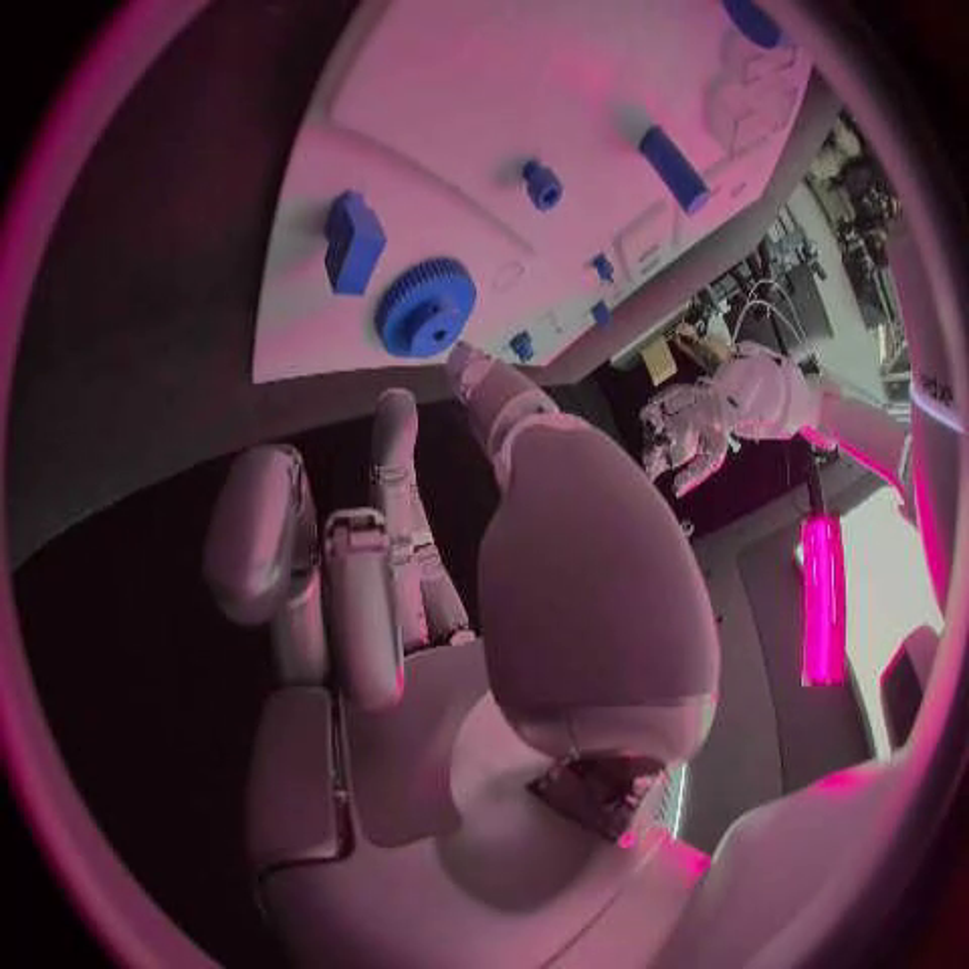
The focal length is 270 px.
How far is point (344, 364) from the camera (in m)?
0.16
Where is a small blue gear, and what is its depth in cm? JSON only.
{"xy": [424, 311], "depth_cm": 12.9}
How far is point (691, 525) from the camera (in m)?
2.48
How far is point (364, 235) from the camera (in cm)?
6.6
